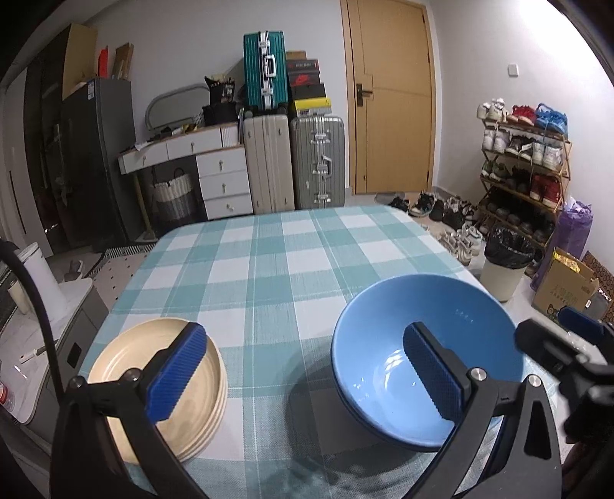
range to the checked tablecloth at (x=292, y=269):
43 centimeters.
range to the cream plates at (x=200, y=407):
19 centimeters.
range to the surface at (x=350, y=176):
209 centimeters.
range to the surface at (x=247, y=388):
23 centimeters.
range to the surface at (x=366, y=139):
193 centimeters.
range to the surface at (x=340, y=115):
178 centimeters.
